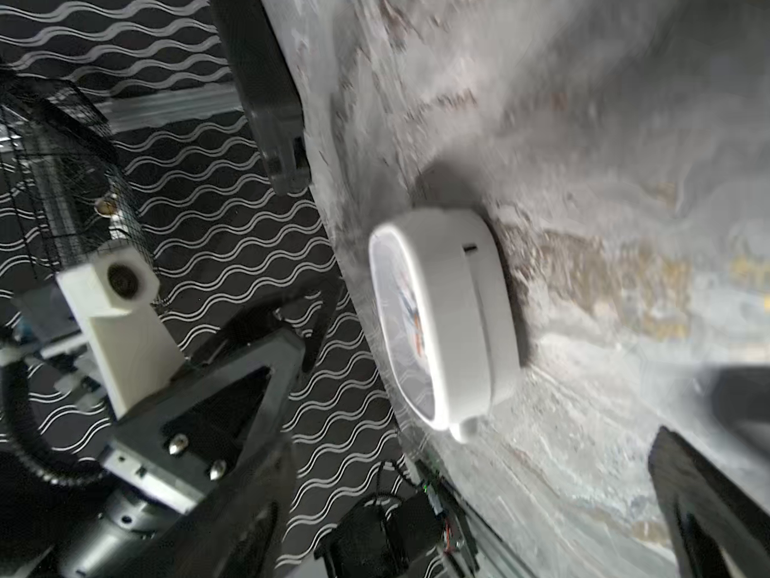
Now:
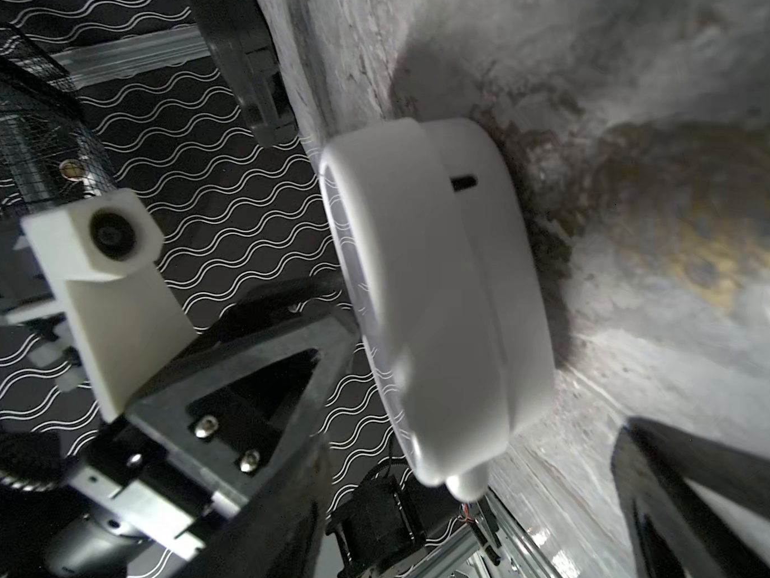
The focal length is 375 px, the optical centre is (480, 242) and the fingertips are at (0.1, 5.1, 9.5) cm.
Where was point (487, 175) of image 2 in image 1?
[483, 244]
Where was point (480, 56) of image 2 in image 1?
[481, 182]
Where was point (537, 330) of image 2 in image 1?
[509, 340]
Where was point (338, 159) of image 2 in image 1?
[401, 234]
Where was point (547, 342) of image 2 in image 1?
[515, 348]
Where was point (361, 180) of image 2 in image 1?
[420, 248]
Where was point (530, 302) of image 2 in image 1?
[506, 322]
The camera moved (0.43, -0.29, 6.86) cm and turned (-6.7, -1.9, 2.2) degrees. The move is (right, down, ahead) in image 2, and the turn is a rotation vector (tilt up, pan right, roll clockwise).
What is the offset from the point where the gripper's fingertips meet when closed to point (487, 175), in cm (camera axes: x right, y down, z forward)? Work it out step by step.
Match in image 1: (483, 244)
Lens distortion: small, but non-square pixels can throw off triangulation
Depth ≈ 9.1 cm
Right of the camera = (x − centre x) × depth / focal length = (487 − 480) × 9.1 / 375 = 0.2 cm
Down from the camera = (y − centre y) × depth / focal length = (175 − 242) × 9.1 / 375 = -1.6 cm
From the fingertips = (right, down, depth) − fingertips = (0.2, -1.6, 9.1) − (0.1, 5.1, 9.5) = (0.1, -6.7, -0.4) cm
Is that point where the fingertips would close? no
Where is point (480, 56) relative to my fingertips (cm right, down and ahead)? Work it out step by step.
Match in image 1: (481, 182)
Lens distortion: small, but non-square pixels can throw off triangulation
Depth ≈ 8.8 cm
Right of the camera ≈ 0.0 cm
Down from the camera ≈ -4.1 cm
From the fingertips = (right, down, depth) − fingertips = (0.0, -4.1, 8.8) − (0.1, 5.1, 9.5) = (-0.1, -9.2, -0.7) cm
Is that point where the fingertips would close? no
